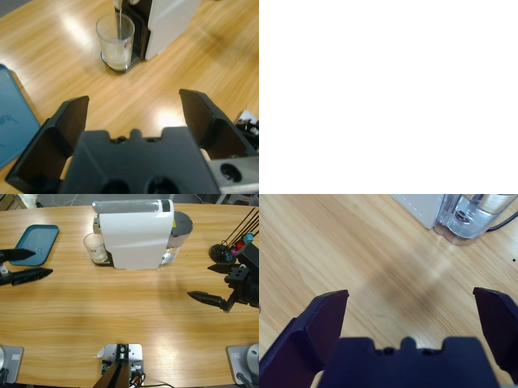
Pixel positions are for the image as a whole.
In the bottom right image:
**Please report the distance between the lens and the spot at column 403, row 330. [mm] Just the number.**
239

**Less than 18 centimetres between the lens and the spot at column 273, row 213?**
No.

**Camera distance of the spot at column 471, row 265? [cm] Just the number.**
25.3

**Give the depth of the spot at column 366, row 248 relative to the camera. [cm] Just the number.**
26.8

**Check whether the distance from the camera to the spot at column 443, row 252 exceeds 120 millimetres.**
Yes.

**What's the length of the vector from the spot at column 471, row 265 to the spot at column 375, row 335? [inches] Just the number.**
7.3

